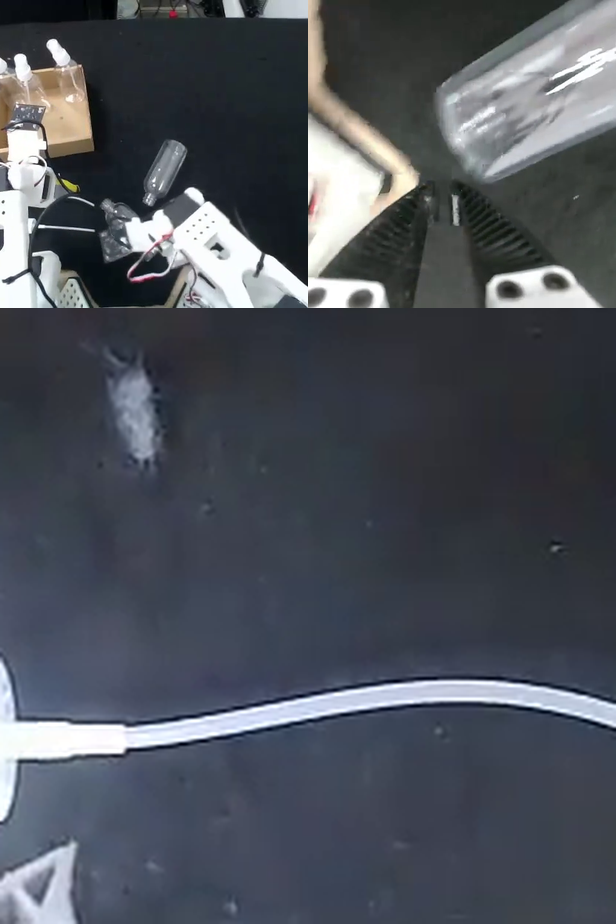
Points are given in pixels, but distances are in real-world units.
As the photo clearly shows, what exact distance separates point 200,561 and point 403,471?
0.117 ft

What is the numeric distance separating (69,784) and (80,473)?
51 millimetres

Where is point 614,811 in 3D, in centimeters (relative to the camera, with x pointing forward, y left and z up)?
(20.8, -4.8, -3.1)

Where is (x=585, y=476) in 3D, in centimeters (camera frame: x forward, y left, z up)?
(21.0, -4.3, 2.2)

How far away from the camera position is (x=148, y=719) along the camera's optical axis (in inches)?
8.51

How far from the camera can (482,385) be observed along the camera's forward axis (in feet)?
0.696

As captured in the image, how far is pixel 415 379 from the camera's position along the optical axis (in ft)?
0.700

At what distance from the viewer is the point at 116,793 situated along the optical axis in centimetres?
21.6

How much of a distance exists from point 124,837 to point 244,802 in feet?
0.069

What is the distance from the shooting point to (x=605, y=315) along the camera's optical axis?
0.211 m

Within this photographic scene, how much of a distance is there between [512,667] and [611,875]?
0.119ft

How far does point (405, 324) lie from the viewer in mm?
214

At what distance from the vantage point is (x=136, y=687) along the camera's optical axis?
0.217m

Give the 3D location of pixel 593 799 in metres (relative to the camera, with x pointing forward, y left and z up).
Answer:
(0.208, -0.045, -0.029)

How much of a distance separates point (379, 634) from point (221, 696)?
2.8 centimetres

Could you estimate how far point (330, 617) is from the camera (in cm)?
21.4

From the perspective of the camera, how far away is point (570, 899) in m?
0.208

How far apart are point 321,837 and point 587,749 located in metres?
0.045
